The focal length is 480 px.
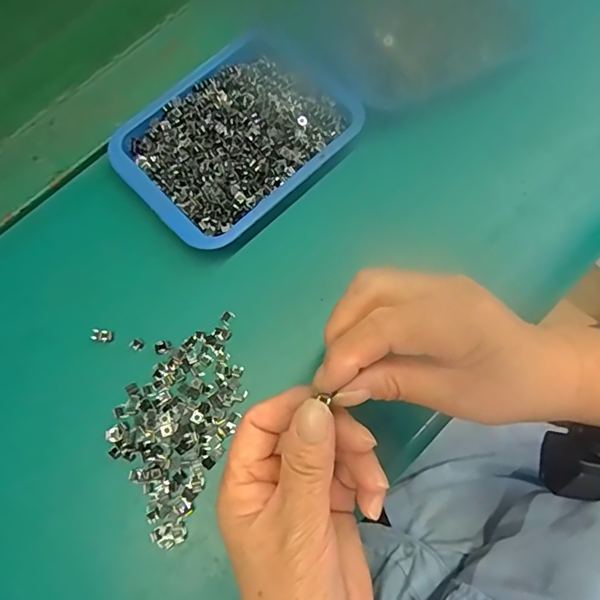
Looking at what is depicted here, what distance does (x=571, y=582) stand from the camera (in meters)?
0.23

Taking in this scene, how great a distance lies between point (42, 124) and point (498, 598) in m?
0.43

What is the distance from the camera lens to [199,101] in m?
0.34

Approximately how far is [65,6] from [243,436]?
1.253 feet

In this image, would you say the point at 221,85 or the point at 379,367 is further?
the point at 221,85

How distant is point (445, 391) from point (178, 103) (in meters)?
0.27

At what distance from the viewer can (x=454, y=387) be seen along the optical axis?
215mm

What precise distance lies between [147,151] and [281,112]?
0.10 meters

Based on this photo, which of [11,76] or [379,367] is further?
[11,76]

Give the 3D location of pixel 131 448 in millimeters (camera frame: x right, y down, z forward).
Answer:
(-103, 91, 295)

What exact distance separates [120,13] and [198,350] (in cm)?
29.1

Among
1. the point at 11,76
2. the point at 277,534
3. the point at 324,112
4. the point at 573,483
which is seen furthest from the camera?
the point at 11,76

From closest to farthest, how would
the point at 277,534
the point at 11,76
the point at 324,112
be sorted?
the point at 277,534, the point at 324,112, the point at 11,76

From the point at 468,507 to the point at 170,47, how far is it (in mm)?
433

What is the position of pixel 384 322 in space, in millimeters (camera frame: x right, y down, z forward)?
(35, 10, 201)

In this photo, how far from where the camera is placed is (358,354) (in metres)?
0.20

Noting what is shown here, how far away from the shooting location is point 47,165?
1.138ft

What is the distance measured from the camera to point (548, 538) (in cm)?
26.9

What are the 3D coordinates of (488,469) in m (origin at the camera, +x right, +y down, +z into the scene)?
(0.161, 0.144, 0.412)

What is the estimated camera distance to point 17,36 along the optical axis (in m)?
0.39

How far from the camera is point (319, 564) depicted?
198 mm

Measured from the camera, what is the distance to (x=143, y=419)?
0.981ft

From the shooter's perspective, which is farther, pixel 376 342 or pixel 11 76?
pixel 11 76
